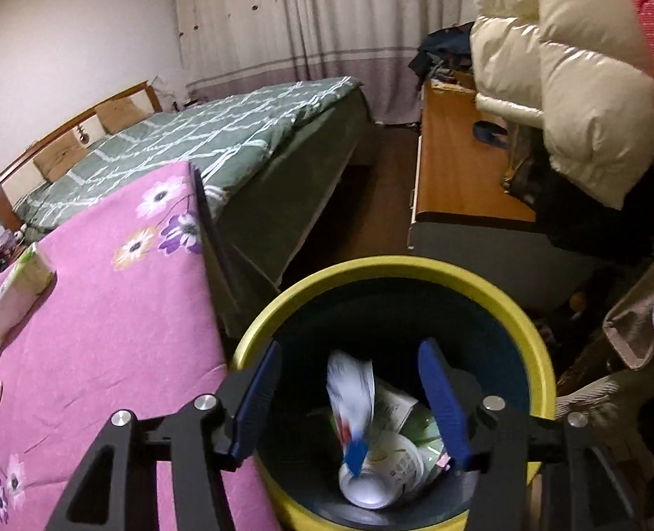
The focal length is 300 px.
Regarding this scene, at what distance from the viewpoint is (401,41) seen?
2009 millimetres

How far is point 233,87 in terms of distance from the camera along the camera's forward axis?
2.682m

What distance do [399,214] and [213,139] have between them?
3.307 ft

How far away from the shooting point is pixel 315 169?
116.2 centimetres

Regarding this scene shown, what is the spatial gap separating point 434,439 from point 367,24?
2892mm

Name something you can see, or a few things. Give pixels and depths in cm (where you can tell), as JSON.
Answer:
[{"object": "hanging cream jacket", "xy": [571, 64]}, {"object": "wooden desk", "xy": [454, 171], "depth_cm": 61.8}, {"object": "bottle", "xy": [21, 288]}, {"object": "yellow-rimmed bin", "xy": [537, 341], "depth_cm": 17.1}]

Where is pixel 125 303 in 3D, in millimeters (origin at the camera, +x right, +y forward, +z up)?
(-165, 203, -30)

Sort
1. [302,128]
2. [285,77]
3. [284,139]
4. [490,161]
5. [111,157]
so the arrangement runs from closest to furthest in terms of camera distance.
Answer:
[490,161] < [284,139] < [302,128] < [111,157] < [285,77]

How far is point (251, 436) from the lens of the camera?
0.068 m

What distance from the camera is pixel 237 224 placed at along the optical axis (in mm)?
753

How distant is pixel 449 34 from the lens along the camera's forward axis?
1522mm

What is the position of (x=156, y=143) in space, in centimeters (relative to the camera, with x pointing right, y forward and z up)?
(-102.8, 147.1, 72.6)

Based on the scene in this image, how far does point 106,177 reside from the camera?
4.100 ft

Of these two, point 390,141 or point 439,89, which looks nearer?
point 439,89

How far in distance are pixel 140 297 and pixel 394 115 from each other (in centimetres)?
279.1

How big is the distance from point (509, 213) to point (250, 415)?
55.7 centimetres

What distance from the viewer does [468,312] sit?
0.232 m

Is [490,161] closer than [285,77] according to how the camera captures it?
Yes
